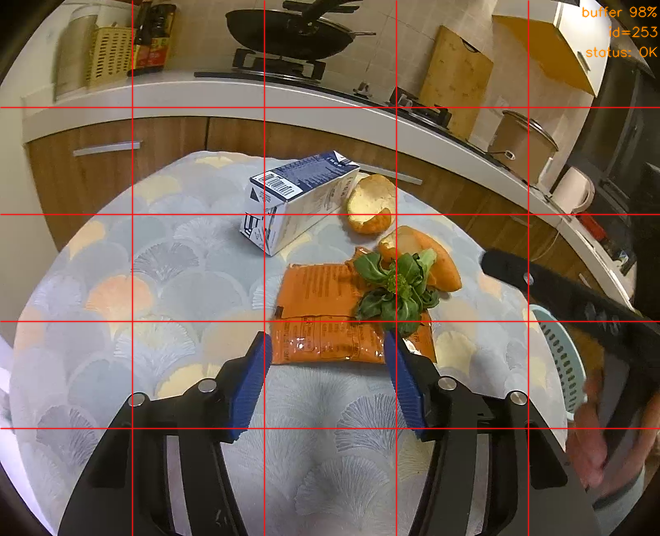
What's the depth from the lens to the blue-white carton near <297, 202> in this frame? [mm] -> Approximately 177 mm
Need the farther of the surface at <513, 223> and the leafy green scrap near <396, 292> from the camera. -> The surface at <513, 223>
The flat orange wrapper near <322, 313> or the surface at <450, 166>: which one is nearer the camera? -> The flat orange wrapper near <322, 313>
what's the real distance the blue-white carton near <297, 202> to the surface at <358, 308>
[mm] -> Approximately 86 mm
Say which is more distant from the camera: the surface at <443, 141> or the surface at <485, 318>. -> The surface at <443, 141>
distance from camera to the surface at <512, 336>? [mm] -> Approximately 235 mm
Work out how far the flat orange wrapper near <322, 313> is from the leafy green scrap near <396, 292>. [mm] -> Approximately 47 mm
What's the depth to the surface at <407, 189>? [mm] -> Approximately 442 mm
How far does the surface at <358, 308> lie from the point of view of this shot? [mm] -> Approximately 154 mm
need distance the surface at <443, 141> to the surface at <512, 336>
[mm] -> Approximately 329 mm
